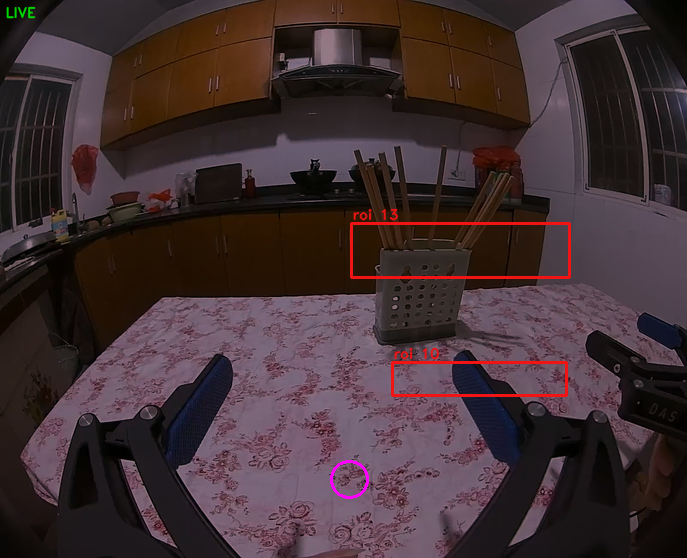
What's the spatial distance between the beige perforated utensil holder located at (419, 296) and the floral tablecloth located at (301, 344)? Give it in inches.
Around 7.4 in, point to point.
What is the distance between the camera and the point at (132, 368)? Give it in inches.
11.4 in, roughly.
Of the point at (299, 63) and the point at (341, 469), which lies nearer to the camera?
It's the point at (341, 469).
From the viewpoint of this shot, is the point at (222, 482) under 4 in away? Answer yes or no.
No.
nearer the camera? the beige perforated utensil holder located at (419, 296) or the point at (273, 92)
That would be the beige perforated utensil holder located at (419, 296).
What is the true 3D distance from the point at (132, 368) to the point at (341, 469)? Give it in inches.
It comes to 13.1 in.
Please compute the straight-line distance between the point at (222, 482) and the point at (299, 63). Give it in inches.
Roughly 95.9 in in a straight line.
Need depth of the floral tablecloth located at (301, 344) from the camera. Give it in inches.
About 15.4 in.
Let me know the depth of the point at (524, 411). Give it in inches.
Roughly 2.5 in.
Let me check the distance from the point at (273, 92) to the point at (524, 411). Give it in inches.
The distance is about 79.9 in.
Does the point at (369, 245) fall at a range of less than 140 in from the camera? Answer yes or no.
Yes.
